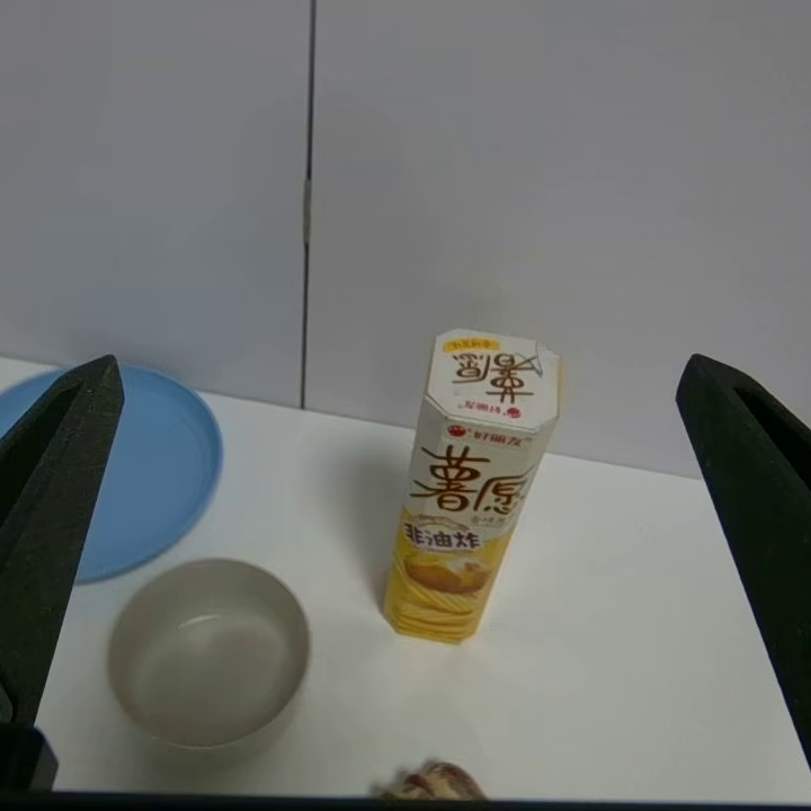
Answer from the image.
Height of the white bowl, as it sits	44 millimeters
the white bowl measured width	115 millimeters
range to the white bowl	456 millimeters
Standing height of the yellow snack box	222 millimeters
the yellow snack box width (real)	55 millimeters
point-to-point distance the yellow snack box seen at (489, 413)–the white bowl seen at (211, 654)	250 millimeters
